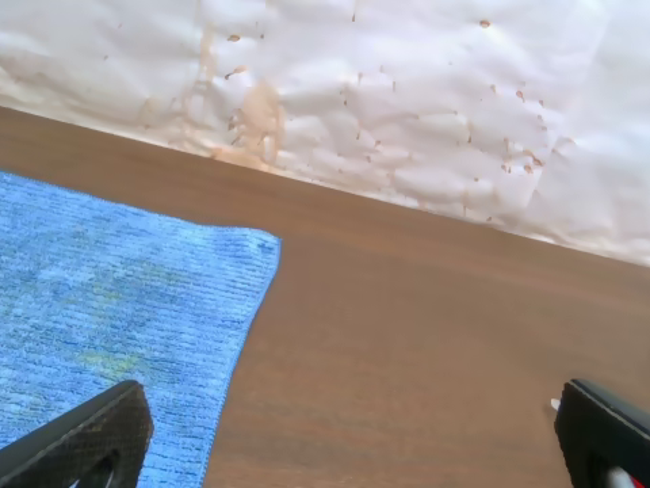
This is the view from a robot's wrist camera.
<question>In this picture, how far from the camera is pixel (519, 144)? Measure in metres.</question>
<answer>approximately 0.573 metres</answer>
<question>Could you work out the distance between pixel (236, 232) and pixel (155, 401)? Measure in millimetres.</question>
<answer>approximately 204 millimetres</answer>
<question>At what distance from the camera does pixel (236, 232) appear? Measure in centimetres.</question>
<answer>approximately 44.6 centimetres</answer>
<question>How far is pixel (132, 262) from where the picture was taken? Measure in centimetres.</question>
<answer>approximately 38.2 centimetres</answer>
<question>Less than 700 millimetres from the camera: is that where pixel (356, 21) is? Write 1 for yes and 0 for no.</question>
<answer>1</answer>
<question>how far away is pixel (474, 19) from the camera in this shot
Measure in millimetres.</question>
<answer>approximately 513 millimetres</answer>
